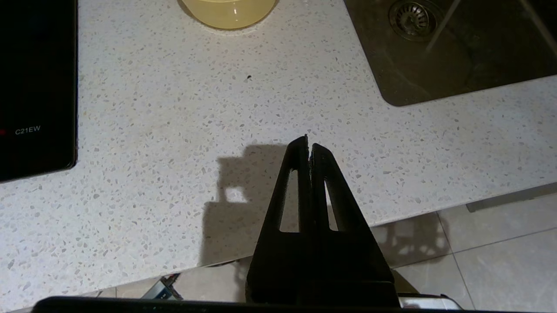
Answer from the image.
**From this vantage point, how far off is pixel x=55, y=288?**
Somewhere near 22.2 centimetres.

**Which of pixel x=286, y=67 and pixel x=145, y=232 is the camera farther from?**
Pixel x=286, y=67, by depth.

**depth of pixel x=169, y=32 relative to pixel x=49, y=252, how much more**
Depth difference is 6.9 centimetres.

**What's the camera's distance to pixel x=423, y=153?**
That's 25.7 centimetres.

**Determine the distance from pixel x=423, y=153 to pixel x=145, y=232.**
The distance is about 25.2 centimetres.

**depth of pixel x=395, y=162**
Roughly 25.5 centimetres from the viewpoint.

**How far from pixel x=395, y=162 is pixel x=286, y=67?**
Just about 14.1 centimetres.

